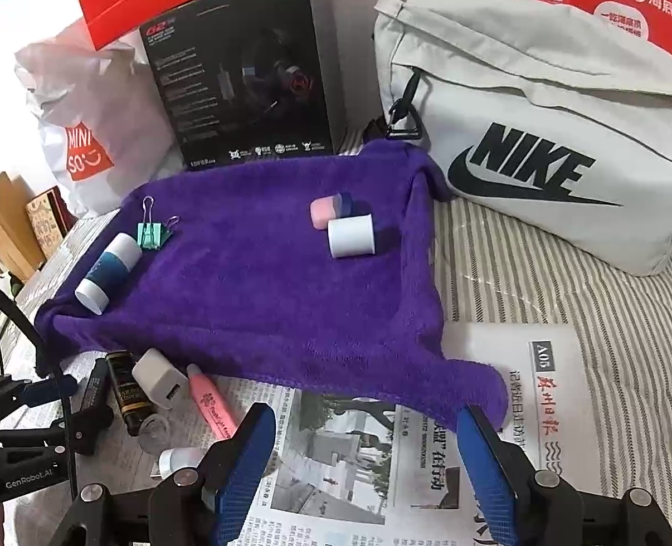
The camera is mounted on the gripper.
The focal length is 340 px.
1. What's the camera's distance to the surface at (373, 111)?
It's roughly 17.0 in from the lens.
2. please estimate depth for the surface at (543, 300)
Roughly 8.2 in from the viewpoint.
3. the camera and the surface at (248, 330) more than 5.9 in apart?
yes
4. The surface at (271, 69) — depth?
It's about 12.8 in away.
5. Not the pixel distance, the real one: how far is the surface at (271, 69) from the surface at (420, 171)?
Close to 8.1 in.
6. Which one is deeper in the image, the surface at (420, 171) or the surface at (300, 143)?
The surface at (300, 143) is the farther one.
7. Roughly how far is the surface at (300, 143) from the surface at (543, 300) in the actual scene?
roughly 12.3 in
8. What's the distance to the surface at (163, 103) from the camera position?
I'd estimate 14.3 in.
